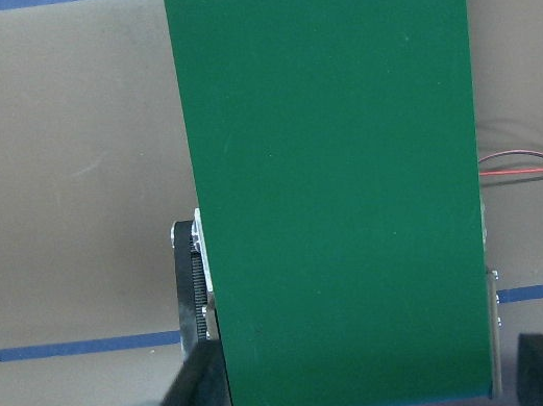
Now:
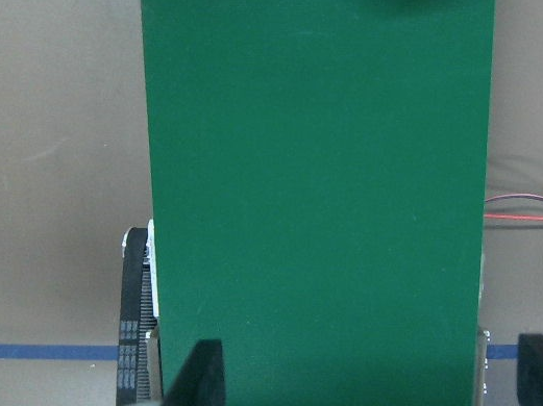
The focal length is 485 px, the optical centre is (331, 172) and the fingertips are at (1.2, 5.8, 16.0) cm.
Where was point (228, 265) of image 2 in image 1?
[267, 243]
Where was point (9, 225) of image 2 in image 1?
[65, 235]
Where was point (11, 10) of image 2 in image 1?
[46, 46]
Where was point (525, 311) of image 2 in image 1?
[529, 254]
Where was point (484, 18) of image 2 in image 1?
[456, 2]
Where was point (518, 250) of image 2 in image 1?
[515, 201]
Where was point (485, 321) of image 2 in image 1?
[492, 262]
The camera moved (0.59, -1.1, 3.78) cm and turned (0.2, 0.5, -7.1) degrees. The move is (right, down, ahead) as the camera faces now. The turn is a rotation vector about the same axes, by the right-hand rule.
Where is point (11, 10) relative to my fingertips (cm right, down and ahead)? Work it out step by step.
In image 1: (46, 46)
Lens distortion: small
Without the rotation = (46, 46) rotated by (-0.2, -0.5, 7.1) degrees = (58, 13)
Parallax in x = 58 − 11 = 47 px
Pixels from centre = 58 − 331 = -273 px
Depth = (focal length × move right − pixels from centre × move ahead) / parallax = (485 × 0.59 − (-273) × 3.78) / 47 = (286.15 − (-1031.94)) / 47 = 1318.09 / 47 = 28.0 cm
Right of the camera = (x − centre x) × depth / focal length = (11 − 331) × 28.0 / 485 = -18.5 cm
Down from the camera = (y − centre y) × depth / focal length = (10 − 172) × 28.0 / 485 = -9.4 cm
Offset = (right, down, depth) − fingertips = (-18.5, -9.4, 28.0) − (1.2, 5.8, 16.0) = (-19.7, -15.2, 12.0) cm
Between the fingers? no
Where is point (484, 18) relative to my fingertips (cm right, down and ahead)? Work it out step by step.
In image 1: (456, 2)
Lens distortion: small, but the parallax is too slight for a reliable depth
Estimated depth ≈ 20.5 cm
Right of the camera = (x − centre x) × depth / focal length = (484 − 331) × 20.5 / 485 = 6.5 cm
Down from the camera = (y − centre y) × depth / focal length = (18 − 172) × 20.5 / 485 = -6.5 cm
Offset = (right, down, depth) − fingertips = (6.5, -6.5, 20.5) − (1.2, 5.8, 16.0) = (5.3, -12.3, 4.5) cm
Between the fingers? no
